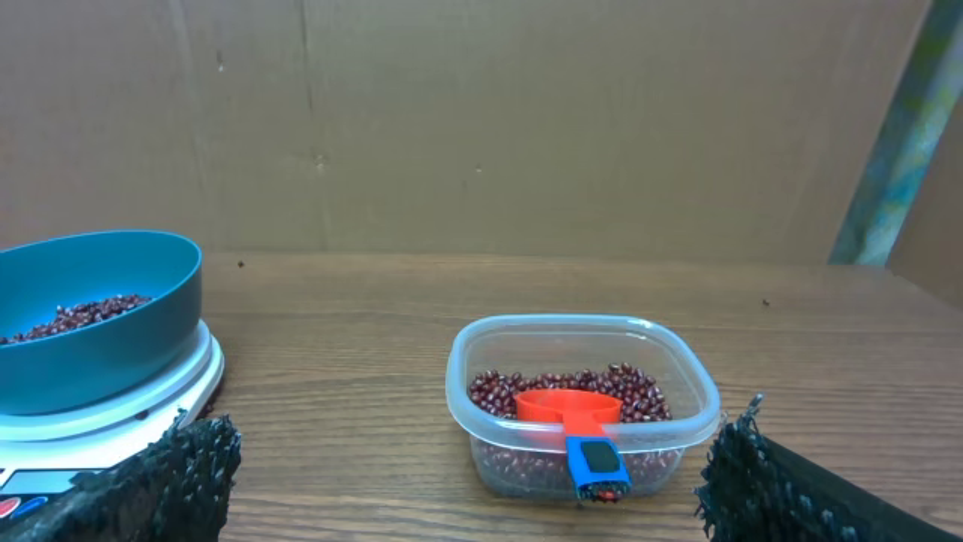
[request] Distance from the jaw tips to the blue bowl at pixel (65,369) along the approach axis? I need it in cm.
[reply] ~15.4cm
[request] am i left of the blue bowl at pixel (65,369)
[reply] no
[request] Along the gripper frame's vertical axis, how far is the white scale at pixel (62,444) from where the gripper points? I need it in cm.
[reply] 14.9cm down
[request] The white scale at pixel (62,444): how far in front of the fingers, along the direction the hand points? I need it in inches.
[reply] ~5.9in
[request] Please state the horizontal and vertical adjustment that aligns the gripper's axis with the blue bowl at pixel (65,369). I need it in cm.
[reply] 23.7cm left, 9.6cm down
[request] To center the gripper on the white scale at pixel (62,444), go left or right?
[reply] left
